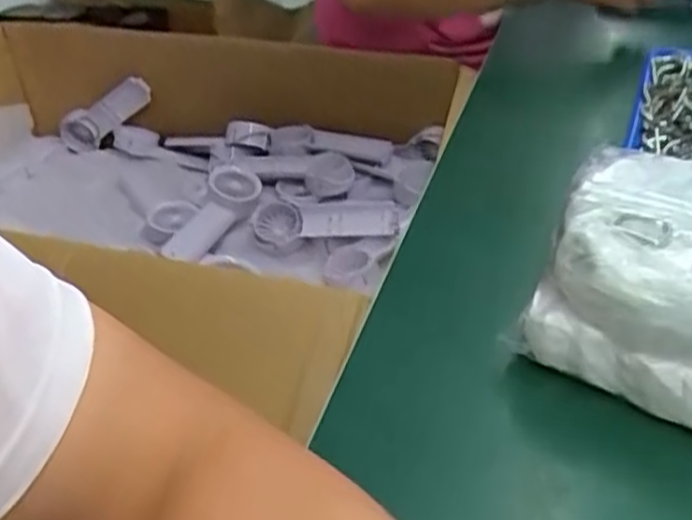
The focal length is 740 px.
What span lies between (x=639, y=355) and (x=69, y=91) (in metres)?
0.916

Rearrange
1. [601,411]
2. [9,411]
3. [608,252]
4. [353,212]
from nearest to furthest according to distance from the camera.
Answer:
1. [9,411]
2. [608,252]
3. [601,411]
4. [353,212]

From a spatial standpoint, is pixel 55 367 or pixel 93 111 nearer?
pixel 55 367

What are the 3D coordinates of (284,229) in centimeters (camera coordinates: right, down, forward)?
(-7.3, -3.6, 88.5)

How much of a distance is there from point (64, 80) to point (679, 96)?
829mm

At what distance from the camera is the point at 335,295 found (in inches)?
20.82

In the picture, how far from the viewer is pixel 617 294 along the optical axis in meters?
0.396

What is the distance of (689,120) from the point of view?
0.596 m

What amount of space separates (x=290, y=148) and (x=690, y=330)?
0.656 m

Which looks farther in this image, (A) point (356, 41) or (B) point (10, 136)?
(B) point (10, 136)

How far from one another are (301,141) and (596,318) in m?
0.632

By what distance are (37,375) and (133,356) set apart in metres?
0.058

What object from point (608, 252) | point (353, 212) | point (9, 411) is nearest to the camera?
point (9, 411)

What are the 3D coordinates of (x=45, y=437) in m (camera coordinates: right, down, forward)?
(-0.112, 0.066, 0.275)

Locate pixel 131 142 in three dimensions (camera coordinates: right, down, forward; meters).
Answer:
(-0.301, -0.165, 1.041)

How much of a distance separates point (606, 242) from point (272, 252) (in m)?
0.522

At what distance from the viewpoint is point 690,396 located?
0.402 m

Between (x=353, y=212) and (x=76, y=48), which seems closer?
(x=353, y=212)

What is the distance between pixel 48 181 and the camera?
101.6 cm

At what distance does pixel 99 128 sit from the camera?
106.3 centimetres

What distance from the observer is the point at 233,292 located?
569mm

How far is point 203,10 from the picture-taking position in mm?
1376

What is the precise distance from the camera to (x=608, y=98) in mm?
691
